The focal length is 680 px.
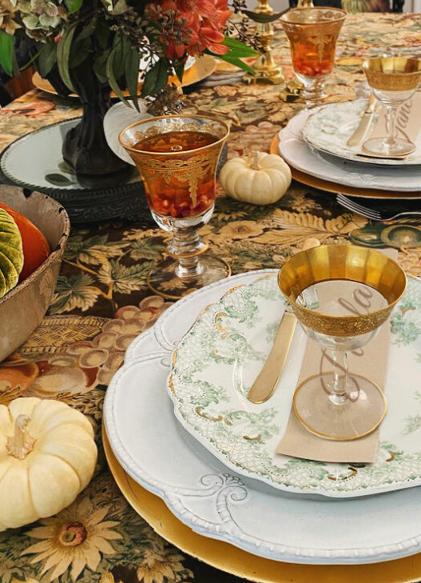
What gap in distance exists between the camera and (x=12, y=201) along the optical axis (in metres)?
0.80

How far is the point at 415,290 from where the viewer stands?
0.64 metres

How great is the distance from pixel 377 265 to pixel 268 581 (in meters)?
0.26

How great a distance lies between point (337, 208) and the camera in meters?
0.92

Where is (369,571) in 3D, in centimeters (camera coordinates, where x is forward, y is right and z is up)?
(43, 10, -18)

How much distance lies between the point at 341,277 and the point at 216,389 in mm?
139

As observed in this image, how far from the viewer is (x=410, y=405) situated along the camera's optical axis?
538 millimetres

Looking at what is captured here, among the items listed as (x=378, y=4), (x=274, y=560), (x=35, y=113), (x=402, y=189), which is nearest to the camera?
(x=274, y=560)

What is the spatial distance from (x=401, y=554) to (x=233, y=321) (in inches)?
10.8

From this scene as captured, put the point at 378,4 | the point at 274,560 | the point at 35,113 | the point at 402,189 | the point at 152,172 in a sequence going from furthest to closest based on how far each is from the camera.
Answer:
the point at 378,4 > the point at 35,113 > the point at 402,189 > the point at 152,172 > the point at 274,560

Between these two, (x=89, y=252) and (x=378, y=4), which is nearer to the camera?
(x=89, y=252)

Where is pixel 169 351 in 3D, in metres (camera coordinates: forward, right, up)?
(0.63, -0.04, -0.06)

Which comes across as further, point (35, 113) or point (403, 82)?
point (35, 113)

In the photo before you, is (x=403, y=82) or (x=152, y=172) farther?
(x=403, y=82)

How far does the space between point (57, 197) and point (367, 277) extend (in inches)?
20.6

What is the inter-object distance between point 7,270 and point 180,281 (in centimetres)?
23

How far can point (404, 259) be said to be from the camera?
79 cm

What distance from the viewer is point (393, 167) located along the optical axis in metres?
0.94

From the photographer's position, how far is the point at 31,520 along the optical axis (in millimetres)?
496

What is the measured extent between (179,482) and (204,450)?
0.12 feet

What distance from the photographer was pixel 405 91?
0.92m

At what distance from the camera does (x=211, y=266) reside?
0.82 metres

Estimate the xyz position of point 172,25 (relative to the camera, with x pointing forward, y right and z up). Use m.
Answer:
(0.82, -0.05, 0.32)
